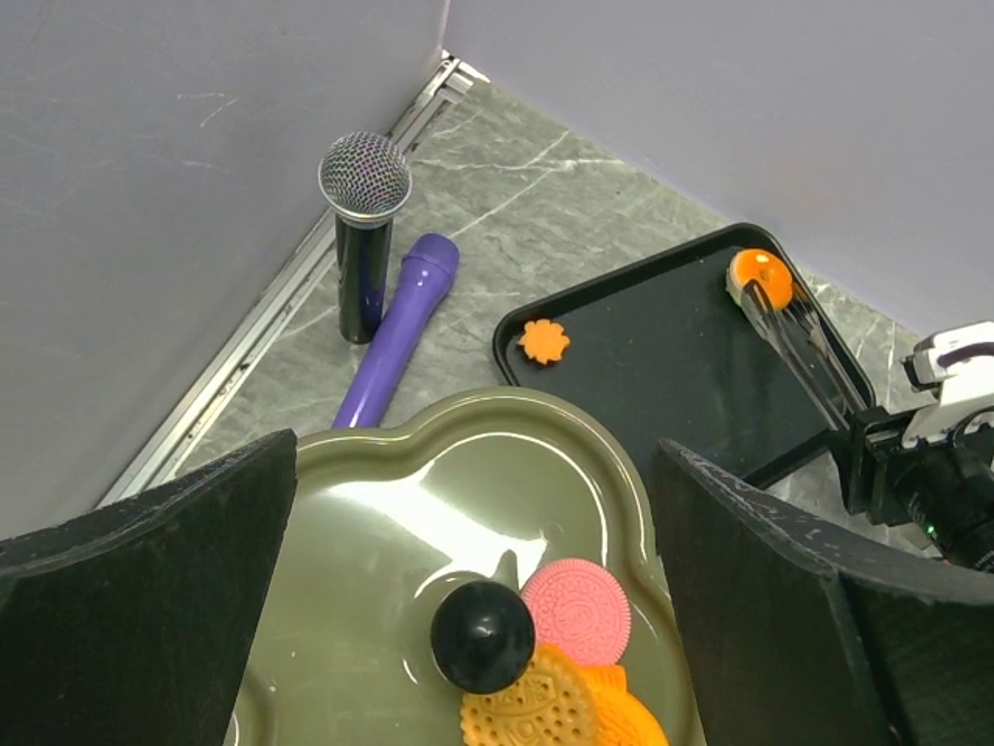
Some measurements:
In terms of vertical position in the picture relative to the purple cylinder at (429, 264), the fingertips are further down.
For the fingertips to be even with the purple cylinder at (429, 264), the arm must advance 32.5 cm.
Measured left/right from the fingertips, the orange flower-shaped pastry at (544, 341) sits 4.6 cm right.
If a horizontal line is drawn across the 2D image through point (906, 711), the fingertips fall above it.
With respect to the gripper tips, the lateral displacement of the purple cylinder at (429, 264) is 5.5 cm left.
